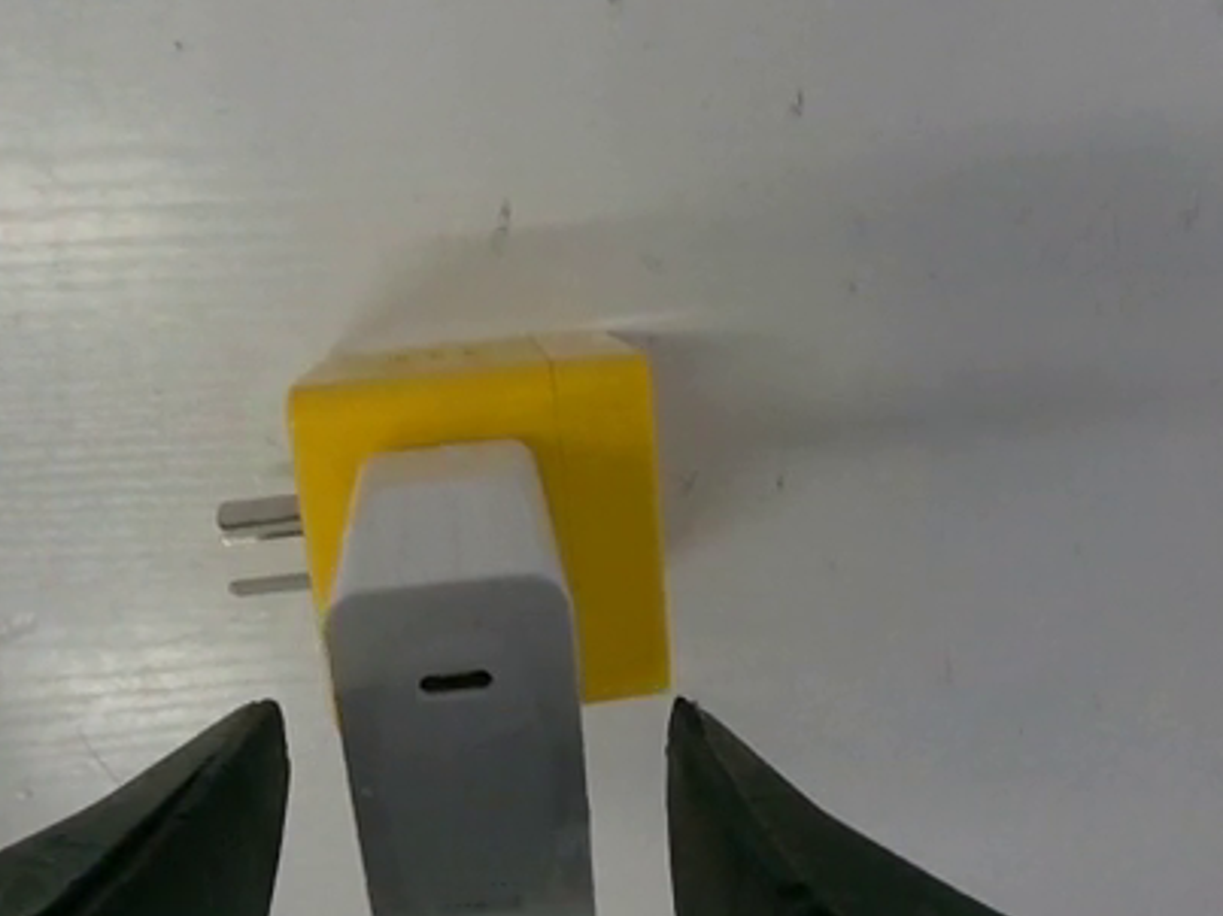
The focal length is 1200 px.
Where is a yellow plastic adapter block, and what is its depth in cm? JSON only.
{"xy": [565, 395], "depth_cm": 18.8}
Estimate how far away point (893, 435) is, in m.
0.25
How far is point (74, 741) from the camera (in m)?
0.26
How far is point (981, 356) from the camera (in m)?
0.25
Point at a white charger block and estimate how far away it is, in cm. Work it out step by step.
Location: (450, 620)
Edges: (341, 721), (579, 694)
Span in pixels = sqrt((579 - 341)^2 + (721 - 694)^2) = 240 px
Physical span ≈ 2.7 cm
Depth = focal length * physical span / span in pixels = 1200 * 2.7 / 240 = 13.5 cm
